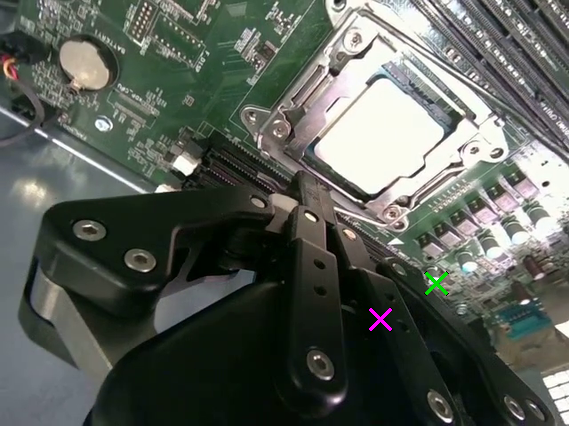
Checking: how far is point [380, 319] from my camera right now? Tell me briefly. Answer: Point [380, 319] is at a depth of 8.3cm.
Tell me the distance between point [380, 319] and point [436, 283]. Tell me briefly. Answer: The real-world distance between point [380, 319] and point [436, 283] is approximately 14.5cm.
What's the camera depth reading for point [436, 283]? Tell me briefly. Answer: Judging by eye, point [436, 283] is 21.0cm from the camera.
